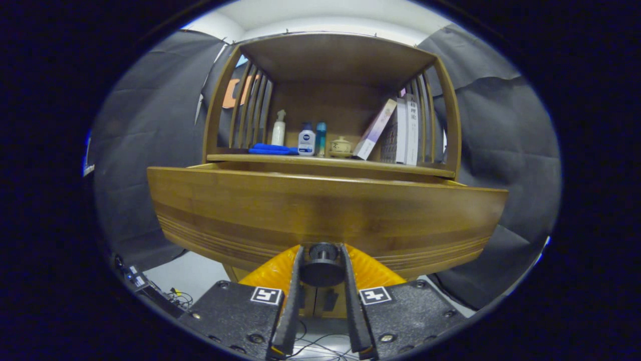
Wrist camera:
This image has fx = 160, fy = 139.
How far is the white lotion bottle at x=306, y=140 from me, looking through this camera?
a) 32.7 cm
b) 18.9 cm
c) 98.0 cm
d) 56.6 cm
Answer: d) 56.6 cm
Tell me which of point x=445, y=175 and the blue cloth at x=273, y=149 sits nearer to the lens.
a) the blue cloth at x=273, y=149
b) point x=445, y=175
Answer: b) point x=445, y=175
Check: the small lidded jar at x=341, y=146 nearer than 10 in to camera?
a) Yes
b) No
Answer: b) No
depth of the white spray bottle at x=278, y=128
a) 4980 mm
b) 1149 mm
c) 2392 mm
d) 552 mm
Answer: d) 552 mm
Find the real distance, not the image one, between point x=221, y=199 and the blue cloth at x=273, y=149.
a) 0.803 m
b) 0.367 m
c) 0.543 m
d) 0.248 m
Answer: b) 0.367 m
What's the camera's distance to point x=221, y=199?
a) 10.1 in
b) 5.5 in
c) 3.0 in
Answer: b) 5.5 in
